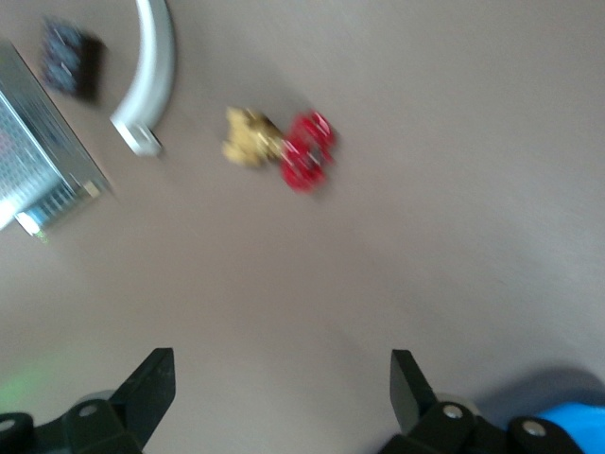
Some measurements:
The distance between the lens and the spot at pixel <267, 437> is 37cm.
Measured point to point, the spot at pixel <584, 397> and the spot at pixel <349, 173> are 26cm apart.
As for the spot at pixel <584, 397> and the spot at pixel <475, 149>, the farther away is the spot at pixel <584, 397>.
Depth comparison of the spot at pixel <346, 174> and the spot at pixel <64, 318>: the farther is the spot at pixel <64, 318>.
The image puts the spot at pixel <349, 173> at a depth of 27cm.
